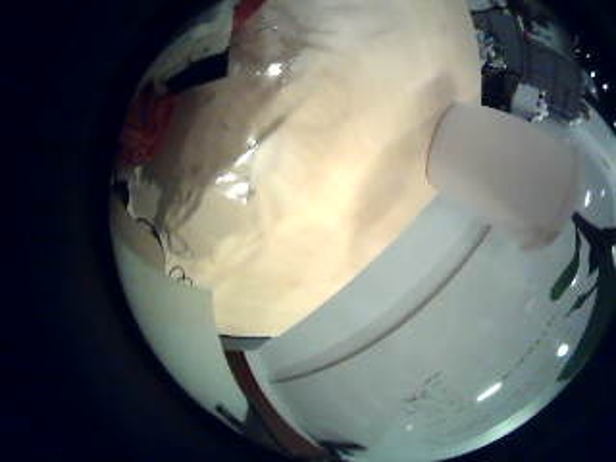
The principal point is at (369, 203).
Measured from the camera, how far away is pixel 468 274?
53.1cm

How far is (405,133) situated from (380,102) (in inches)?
2.05

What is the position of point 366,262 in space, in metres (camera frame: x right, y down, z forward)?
(-0.006, 0.121, 0.281)

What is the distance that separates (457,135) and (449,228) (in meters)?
0.626

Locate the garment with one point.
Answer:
(154, 126)

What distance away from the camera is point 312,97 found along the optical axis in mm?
85

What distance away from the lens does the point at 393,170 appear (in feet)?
0.589

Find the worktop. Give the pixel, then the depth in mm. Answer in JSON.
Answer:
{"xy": [347, 154], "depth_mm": 130}

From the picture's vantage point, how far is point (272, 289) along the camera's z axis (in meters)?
0.161

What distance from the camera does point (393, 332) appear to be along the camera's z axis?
0.526 meters

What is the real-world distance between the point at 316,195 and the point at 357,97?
0.096m

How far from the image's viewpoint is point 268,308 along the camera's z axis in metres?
0.177

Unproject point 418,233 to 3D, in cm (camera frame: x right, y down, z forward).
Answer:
(25.4, 15.8, 72.0)

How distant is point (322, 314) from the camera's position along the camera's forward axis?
679mm

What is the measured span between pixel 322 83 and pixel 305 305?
0.343 meters

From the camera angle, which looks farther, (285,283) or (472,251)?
(472,251)

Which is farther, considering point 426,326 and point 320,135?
point 426,326

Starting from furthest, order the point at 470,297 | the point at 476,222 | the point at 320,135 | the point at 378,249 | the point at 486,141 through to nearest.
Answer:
the point at 476,222, the point at 470,297, the point at 378,249, the point at 486,141, the point at 320,135

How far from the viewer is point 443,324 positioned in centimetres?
47.0
